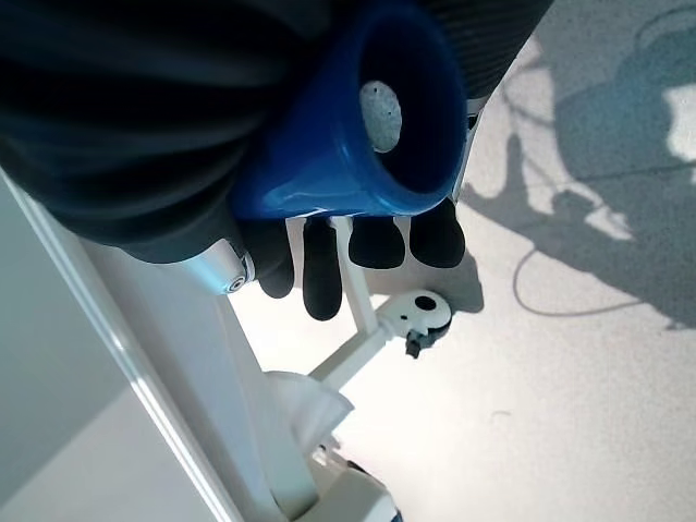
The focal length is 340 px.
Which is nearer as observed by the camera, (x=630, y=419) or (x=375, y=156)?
(x=375, y=156)

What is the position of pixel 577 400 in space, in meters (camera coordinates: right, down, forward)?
(0.399, 0.243, 0.608)

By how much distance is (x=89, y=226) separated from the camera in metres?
0.061

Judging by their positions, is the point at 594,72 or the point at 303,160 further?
the point at 594,72

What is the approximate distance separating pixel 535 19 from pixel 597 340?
0.625 metres

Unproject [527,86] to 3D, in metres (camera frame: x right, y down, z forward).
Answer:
(0.237, -0.230, 0.479)

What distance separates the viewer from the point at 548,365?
24.34 inches

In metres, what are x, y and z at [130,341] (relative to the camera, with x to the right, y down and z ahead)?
(-0.121, 0.045, 0.183)

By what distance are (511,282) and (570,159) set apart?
8.19 inches

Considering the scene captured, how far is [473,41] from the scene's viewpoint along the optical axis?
7.0cm

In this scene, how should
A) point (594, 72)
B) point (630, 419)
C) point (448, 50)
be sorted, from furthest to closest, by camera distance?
1. point (630, 419)
2. point (594, 72)
3. point (448, 50)

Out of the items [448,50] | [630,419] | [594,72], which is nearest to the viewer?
[448,50]

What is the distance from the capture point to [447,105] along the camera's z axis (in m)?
0.071

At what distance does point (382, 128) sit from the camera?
0.236 feet

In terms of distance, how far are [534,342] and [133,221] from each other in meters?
0.681

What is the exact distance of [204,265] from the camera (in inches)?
3.22

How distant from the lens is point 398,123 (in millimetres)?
74

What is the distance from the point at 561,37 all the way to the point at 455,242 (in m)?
0.460

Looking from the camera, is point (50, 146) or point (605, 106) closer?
point (50, 146)

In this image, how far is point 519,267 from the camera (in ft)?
1.899

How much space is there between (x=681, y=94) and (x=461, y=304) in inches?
16.15

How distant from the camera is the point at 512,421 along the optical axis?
70.3cm

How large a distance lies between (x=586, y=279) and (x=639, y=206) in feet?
0.398
